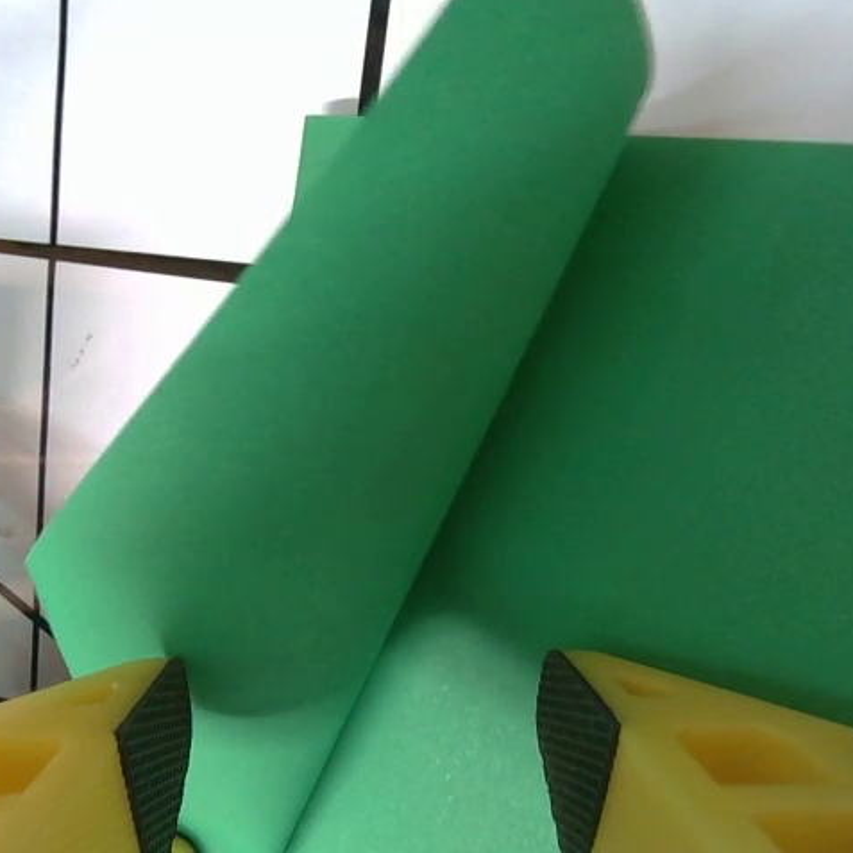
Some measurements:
(1) Determine whether the paper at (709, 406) is within 0.09 m of the end-effector fingertips.
Solution: Yes
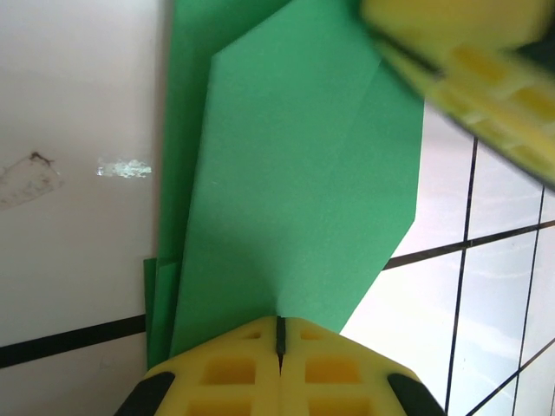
(2) Determine whether the paper at (295, 173) is within 0.028 m of the end-effector fingertips.
Solution: No
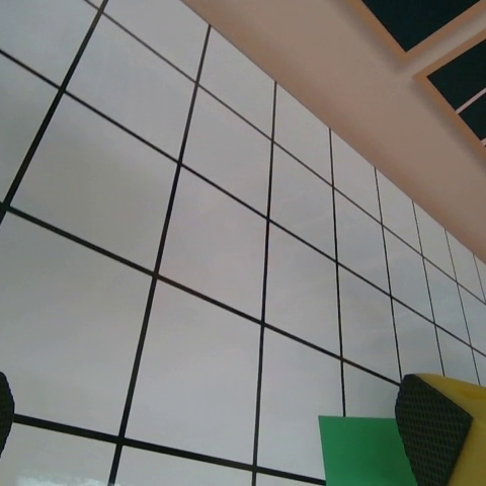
(3) Determine whether the sheet at (365, 453) is within 0.7 m of the end-effector fingertips.
Solution: Yes
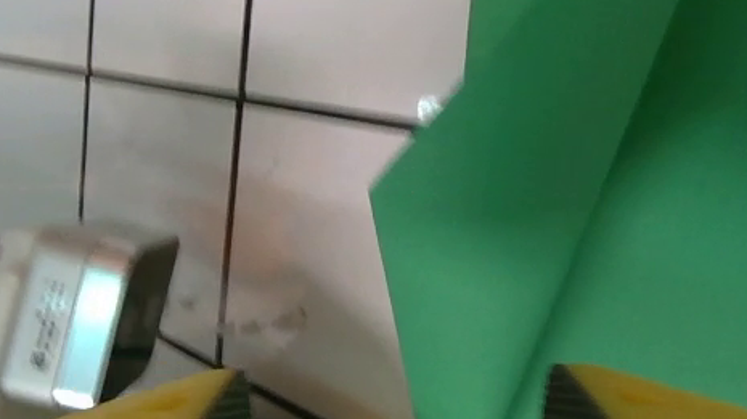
(4) Determine whether the paper at (643, 207) is within 0.04 m of the end-effector fingertips.
Solution: No
